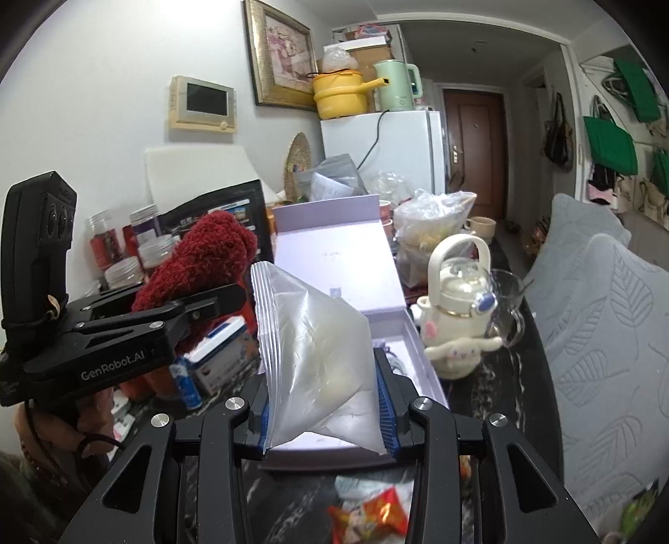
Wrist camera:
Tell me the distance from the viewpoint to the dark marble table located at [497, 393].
283 millimeters
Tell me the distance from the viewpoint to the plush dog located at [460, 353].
268 millimeters
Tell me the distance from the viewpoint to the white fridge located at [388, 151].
919 millimeters
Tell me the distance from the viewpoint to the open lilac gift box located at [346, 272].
452 millimeters
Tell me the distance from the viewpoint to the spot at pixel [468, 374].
327 millimeters
